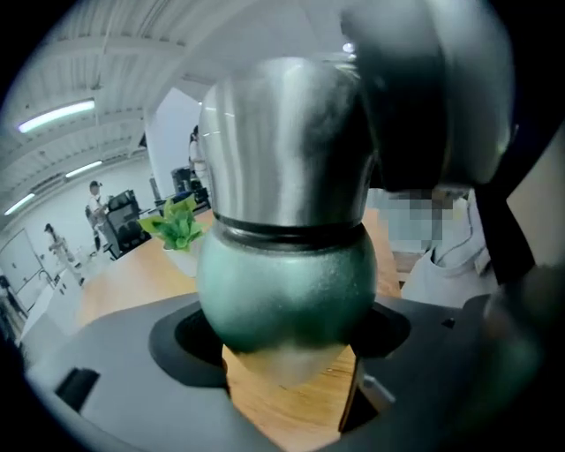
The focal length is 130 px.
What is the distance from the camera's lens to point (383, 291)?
8.17 inches

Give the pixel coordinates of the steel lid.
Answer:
(282, 151)
